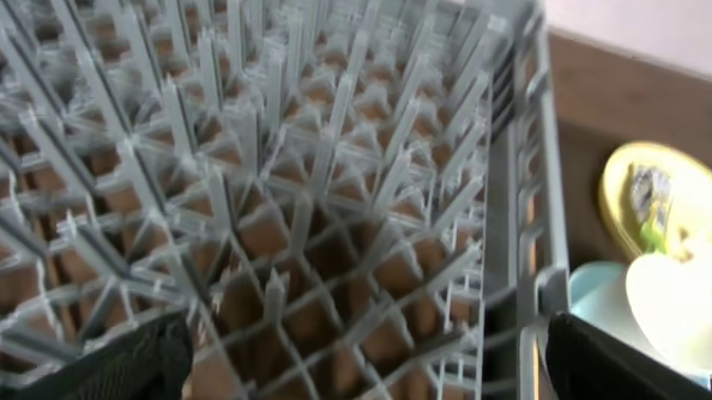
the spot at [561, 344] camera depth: 86 mm
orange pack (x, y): no orange pack in view
